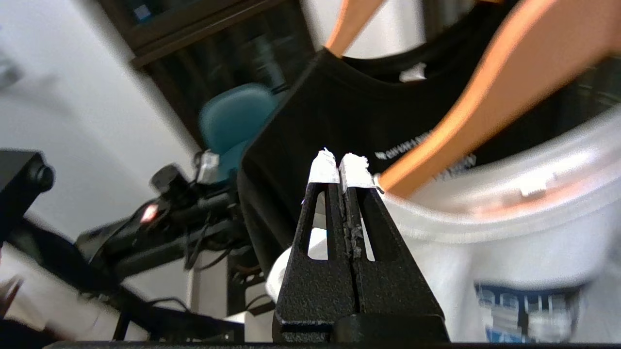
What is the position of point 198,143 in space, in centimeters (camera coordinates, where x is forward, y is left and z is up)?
(162.7, 59.3, 15.6)

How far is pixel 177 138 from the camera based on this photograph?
1516mm

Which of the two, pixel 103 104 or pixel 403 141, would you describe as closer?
pixel 403 141

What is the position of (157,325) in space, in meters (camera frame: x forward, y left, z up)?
(0.343, 0.171, -0.168)

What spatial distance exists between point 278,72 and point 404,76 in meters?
1.284

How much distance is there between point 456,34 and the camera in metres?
0.357

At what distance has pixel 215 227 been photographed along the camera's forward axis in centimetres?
62.2

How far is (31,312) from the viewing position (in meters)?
1.107

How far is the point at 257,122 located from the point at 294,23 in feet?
1.586

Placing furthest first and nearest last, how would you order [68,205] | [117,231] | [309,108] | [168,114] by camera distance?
[168,114] → [68,205] → [117,231] → [309,108]

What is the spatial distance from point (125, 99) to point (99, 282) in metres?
1.294

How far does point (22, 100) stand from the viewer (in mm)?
1124

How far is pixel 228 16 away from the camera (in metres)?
1.348

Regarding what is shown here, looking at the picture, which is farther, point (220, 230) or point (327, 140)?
point (220, 230)

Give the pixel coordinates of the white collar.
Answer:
(510,213)

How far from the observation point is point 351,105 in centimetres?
36.2

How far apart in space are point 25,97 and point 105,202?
1.540 feet

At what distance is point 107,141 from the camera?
1.433 m
